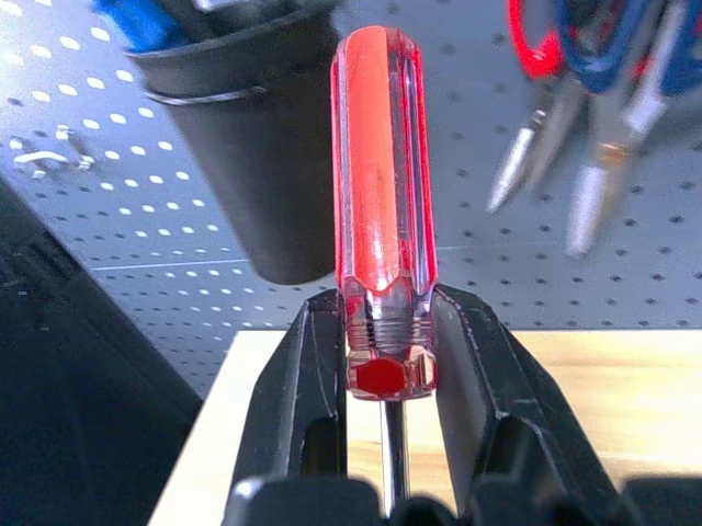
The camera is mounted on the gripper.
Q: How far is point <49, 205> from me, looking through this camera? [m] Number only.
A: 0.361
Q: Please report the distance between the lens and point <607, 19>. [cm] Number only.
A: 17.6
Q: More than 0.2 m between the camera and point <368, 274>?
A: Nope
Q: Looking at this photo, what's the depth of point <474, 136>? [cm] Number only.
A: 24.0
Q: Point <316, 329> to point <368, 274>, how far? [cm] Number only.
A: 2.1
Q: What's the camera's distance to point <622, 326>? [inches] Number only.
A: 12.4
